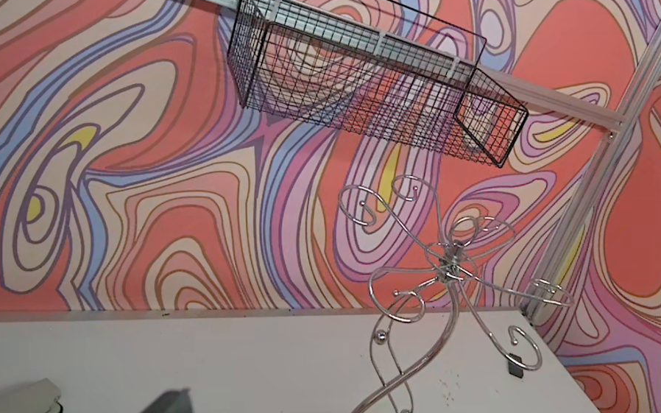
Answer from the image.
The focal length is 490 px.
So how far away from us is the spot at (x=367, y=243) in this picture? Reply in plain English.
Answer: The spot at (x=367, y=243) sits about 0.903 m away.
Seen from the camera, which is farther off, the spot at (x=576, y=27) or the spot at (x=594, y=366)? Reply in plain English.
Answer: Probably the spot at (x=594, y=366).
Give me the depth of the spot at (x=300, y=86). Reply in plain English.
Answer: Approximately 0.726 m.
Is the distance from the camera to the spot at (x=525, y=344) smaller than the distance from the camera to the spot at (x=514, y=90)?
Answer: No.
How far apart, point to point, are the spot at (x=594, y=366) and the spot at (x=300, y=86)? Reply in plain English.
Answer: ~0.785 m
